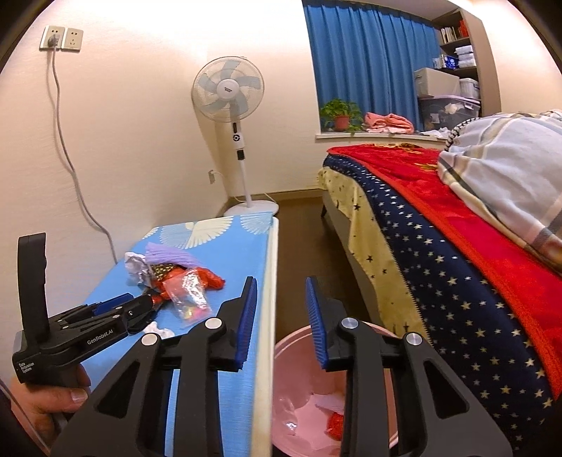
What's farther from the viewpoint: point (144, 372) or point (461, 283)? Answer in a sentence.
Answer: Between point (461, 283) and point (144, 372), the one that lies farther from the camera is point (461, 283).
Estimate depth: the pink bin. Answer in a sentence.
Answer: The scene depth at the pink bin is 387 millimeters.
How do point (419, 194) and point (329, 113) compare, which is closer to the camera? Answer in a sentence.
Answer: When point (419, 194) and point (329, 113) are compared by distance to the camera, the closer is point (419, 194).
